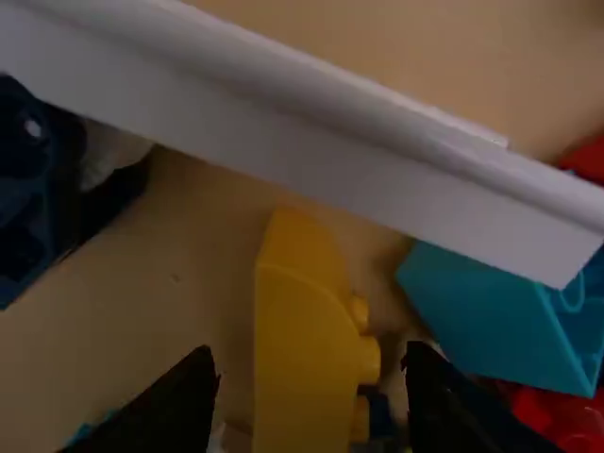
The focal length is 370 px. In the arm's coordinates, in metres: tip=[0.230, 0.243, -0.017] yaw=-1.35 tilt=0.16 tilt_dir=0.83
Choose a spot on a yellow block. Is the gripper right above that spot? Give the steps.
Yellow block: at (297, 349)
Where the gripper would land: (311, 363)
Offset right in the image ≈ 0.000 m
Offset up in the image ≈ 0.021 m
Image right, in the arm's axes = (cos(yaw), sin(yaw)) = (cos(-1.35), sin(-1.35)) = (0.219, -0.976)
Image up, in the arm's axes = (-sin(yaw), cos(yaw)) = (0.976, 0.219)
Move = offset right · image right + offset up · image up = 0.000 · (0.219, -0.976) + 0.021 · (0.976, 0.219) = (0.020, 0.005) m
Goal = tip + move = (0.230, 0.243) + (0.020, 0.005) = (0.250, 0.248) m
Distance to move = √(0.020² + 0.005²) = 0.021 m
Lined up (within 0.02 m)? 0.021 ≥ 0.02, so no
